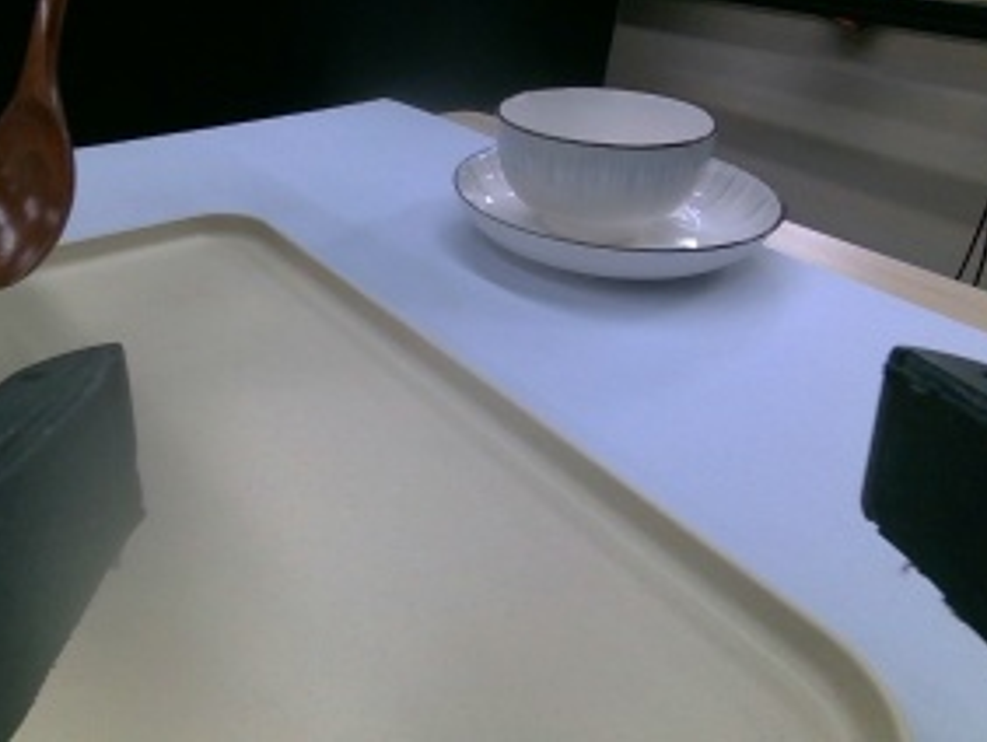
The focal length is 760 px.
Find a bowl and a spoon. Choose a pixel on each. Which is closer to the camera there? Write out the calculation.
Bowl: pixel (600, 148), depth: about 35.4 cm
Spoon: pixel (22, 190), depth: about 25.1 cm
Comparison: 25.1 < 35.4
Closer to the camera: spoon
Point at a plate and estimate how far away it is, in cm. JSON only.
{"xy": [684, 253], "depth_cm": 35.7}
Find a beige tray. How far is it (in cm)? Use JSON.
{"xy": [393, 575], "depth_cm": 21.9}
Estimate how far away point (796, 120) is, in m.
1.539
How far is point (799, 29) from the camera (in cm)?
148.4
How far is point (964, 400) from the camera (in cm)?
7.5
